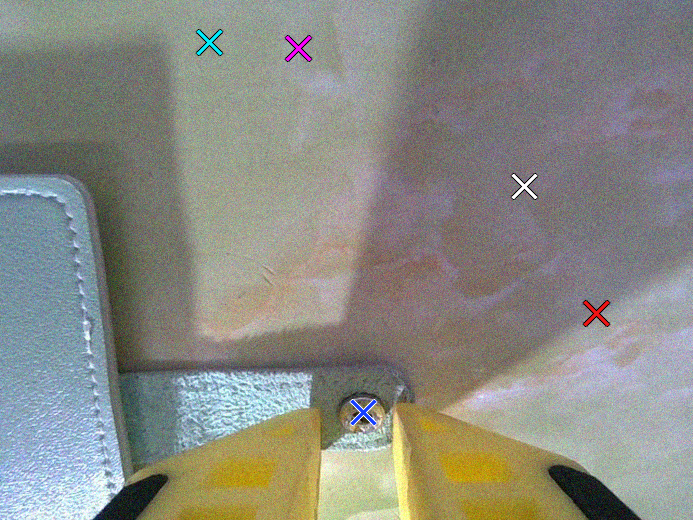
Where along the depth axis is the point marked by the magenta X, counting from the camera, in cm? That's 7.6 cm.
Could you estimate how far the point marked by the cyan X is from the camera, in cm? The point marked by the cyan X sits about 7.5 cm away.
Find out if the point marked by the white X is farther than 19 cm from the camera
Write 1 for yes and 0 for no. 0
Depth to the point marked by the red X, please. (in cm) Looks like 9.2 cm.
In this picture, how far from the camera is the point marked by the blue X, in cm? It's about 9.2 cm away.
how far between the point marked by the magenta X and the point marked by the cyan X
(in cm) Roughly 1.6 cm in a straight line.
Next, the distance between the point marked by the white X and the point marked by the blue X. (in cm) About 5.8 cm, straight-line.
